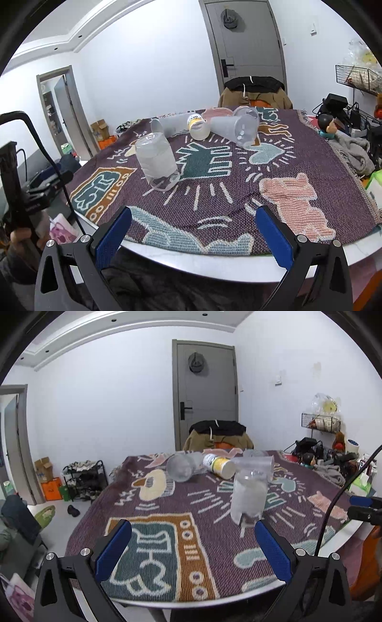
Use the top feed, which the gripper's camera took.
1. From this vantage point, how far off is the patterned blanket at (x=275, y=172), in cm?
It's 26.7cm away.
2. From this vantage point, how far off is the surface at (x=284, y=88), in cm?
It's 92.5cm away.
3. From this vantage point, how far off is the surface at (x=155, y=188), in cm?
It's 29.7cm away.
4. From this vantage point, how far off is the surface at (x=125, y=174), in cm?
It's 37.7cm away.
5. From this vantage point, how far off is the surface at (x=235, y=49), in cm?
It's 132.6cm away.
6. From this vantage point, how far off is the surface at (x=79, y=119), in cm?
It's 220.8cm away.
